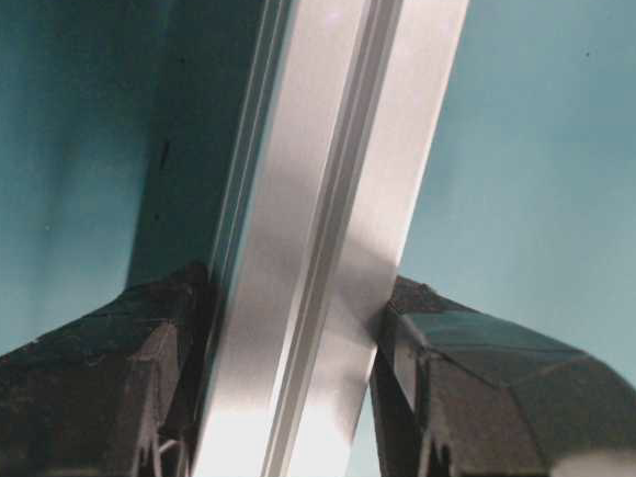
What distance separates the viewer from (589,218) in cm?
19.4

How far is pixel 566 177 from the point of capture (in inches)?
7.49

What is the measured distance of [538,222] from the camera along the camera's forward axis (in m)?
0.192

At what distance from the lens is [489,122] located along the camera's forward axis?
0.184 meters

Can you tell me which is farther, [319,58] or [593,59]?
[593,59]

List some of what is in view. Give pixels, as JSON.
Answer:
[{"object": "rail", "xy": [319, 204]}]

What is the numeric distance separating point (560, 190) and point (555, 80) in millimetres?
29

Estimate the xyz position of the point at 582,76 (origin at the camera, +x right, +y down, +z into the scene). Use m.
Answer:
(0.069, -0.043, 0.185)

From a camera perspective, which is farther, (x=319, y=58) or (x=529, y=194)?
(x=529, y=194)

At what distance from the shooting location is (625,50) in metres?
0.185

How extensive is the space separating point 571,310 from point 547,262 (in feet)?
0.055

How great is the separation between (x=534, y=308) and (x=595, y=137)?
0.163ft

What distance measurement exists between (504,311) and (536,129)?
5.1 centimetres

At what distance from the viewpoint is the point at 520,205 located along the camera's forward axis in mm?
191

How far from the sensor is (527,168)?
0.188 meters

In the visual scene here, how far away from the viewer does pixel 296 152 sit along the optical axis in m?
0.113

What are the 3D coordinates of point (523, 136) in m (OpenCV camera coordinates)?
(0.054, -0.027, 0.186)
